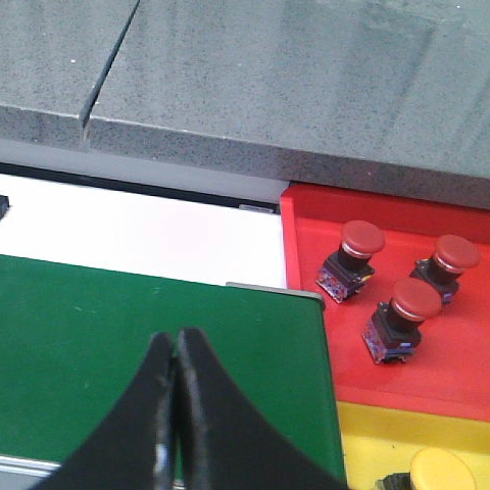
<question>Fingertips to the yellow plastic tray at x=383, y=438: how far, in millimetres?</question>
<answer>335</answer>
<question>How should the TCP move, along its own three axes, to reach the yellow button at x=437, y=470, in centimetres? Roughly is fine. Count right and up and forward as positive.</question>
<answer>[15, -16, 13]</answer>
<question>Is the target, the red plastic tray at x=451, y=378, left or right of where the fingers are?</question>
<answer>right</answer>
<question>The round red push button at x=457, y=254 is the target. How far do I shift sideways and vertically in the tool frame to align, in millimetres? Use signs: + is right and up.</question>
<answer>[237, -97]</answer>
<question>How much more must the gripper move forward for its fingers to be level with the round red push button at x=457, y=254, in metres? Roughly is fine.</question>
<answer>0.30</answer>
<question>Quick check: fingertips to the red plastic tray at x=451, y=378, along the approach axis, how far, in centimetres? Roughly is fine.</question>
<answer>26</answer>
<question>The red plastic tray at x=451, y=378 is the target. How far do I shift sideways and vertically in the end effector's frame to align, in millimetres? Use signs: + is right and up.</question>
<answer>[232, -195]</answer>
